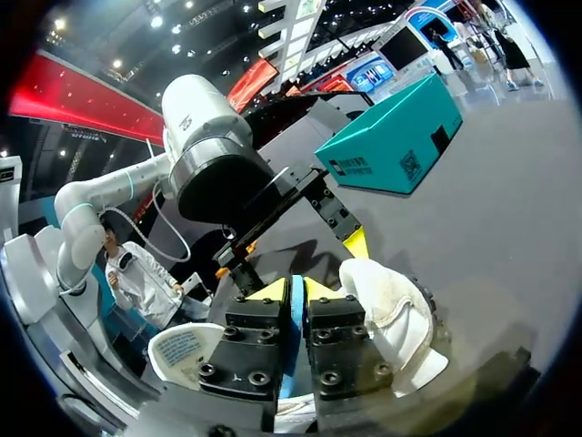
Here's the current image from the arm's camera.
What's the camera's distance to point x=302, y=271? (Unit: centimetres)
38.2 centimetres

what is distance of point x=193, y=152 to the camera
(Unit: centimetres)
11.7 centimetres

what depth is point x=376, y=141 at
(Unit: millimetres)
287 millimetres

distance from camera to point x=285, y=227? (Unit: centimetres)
74.0 centimetres

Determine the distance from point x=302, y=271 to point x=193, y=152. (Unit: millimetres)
324 millimetres

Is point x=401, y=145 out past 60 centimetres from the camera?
no

